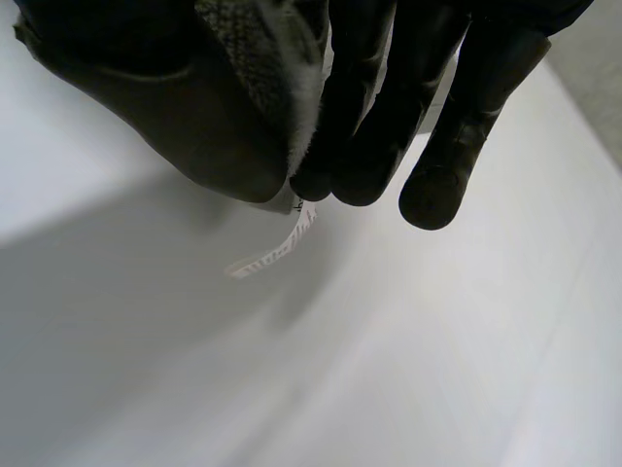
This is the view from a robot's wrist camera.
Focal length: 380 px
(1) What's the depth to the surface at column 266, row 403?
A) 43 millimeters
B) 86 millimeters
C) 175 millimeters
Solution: C)
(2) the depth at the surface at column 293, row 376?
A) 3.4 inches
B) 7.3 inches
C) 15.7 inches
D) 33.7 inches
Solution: B)
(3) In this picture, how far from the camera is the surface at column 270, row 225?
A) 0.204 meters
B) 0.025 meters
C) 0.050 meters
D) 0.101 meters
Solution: A)
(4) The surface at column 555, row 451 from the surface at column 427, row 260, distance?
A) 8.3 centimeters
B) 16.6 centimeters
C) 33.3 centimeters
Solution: B)
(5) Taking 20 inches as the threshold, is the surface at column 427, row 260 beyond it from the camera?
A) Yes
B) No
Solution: B)
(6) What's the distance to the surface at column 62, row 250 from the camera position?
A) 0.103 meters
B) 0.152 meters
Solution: B)
